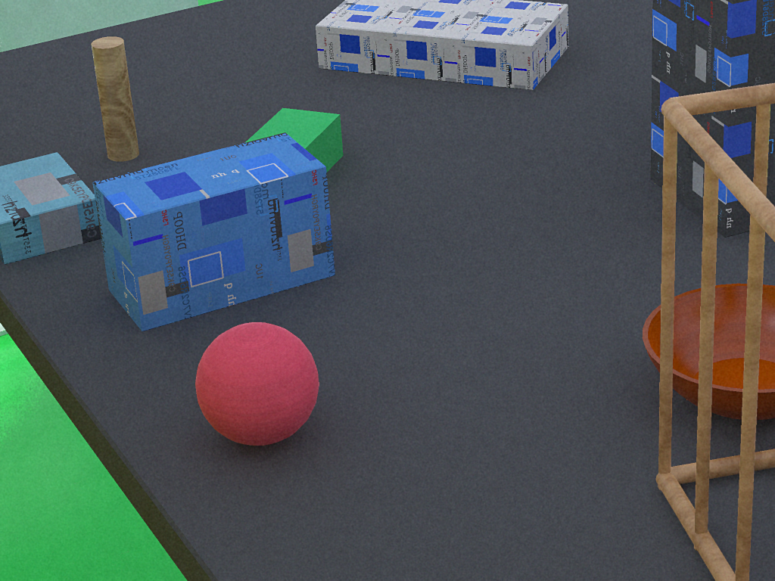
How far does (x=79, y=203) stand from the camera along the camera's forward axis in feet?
3.968

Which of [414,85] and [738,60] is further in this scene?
[414,85]

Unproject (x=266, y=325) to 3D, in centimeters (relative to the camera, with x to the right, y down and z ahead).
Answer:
(-6.5, 1.9, 98.3)

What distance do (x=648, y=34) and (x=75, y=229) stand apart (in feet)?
1.741

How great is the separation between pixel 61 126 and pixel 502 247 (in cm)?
40.0

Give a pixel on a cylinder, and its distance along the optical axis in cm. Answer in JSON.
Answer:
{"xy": [115, 98], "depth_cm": 131.2}

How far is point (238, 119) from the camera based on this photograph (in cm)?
138.9

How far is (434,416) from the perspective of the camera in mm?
1014

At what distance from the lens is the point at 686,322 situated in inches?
40.96

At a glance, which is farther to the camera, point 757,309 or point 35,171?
point 35,171

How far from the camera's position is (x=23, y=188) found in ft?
4.046

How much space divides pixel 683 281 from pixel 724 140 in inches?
3.70

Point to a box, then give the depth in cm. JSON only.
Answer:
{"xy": [446, 40], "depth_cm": 141.2}

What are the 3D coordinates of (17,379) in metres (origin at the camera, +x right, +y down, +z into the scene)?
(-0.476, 0.115, 2.357)

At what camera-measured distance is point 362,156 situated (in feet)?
4.323

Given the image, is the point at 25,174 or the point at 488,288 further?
the point at 25,174

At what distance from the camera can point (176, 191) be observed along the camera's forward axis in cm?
110.7

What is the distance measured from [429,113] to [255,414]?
47.3 cm

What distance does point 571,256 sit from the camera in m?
1.168
